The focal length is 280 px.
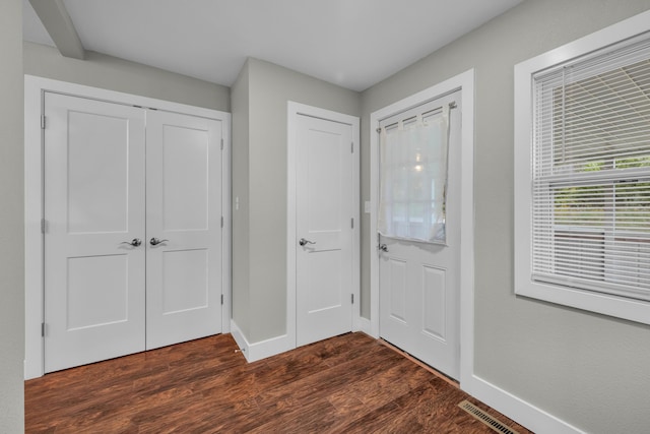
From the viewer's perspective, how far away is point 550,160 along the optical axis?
5.11 feet

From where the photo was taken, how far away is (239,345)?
2.55 m

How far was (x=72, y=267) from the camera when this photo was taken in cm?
219

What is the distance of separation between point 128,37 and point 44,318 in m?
2.17

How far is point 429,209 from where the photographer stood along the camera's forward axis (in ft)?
7.35

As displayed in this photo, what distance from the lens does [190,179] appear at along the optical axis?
2.62 m

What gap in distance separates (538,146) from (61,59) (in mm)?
3350

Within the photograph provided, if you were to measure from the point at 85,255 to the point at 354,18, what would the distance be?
2.67 metres

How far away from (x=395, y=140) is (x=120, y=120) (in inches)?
92.4

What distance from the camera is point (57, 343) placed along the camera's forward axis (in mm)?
2137

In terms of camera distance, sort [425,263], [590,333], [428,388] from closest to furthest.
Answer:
[590,333] < [428,388] < [425,263]

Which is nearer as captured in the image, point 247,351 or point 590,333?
point 590,333

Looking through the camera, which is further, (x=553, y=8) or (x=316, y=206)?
(x=316, y=206)

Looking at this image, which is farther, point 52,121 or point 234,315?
point 234,315

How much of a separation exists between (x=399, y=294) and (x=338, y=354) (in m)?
0.75

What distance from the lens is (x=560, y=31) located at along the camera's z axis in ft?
4.92

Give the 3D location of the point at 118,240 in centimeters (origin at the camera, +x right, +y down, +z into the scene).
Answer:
(-172, 19, 234)

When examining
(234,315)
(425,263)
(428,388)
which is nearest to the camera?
(428,388)

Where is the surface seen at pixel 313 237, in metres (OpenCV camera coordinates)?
(-0.11, 0.19, 2.66)

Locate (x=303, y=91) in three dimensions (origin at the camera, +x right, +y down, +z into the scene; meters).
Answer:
(-0.20, -1.14, 2.57)

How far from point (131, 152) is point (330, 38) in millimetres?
1870

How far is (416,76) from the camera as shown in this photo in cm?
231

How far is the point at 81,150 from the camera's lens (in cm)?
219
